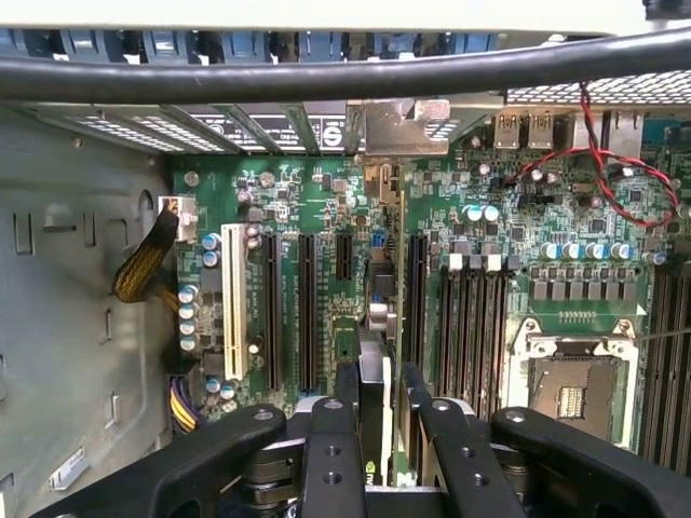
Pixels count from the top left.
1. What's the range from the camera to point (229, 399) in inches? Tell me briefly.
About 9.8 inches from the camera.
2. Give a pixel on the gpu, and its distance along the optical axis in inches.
(373, 351), 6.0 inches
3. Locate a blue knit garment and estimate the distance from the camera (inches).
I can't find the blue knit garment in this picture.
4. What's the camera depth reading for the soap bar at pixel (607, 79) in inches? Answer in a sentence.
I don't see any soap bar in this image.
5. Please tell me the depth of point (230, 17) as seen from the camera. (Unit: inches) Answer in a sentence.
I'd say 3.2 inches.
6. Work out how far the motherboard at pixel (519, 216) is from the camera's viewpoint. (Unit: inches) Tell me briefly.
9.4 inches, roughly.
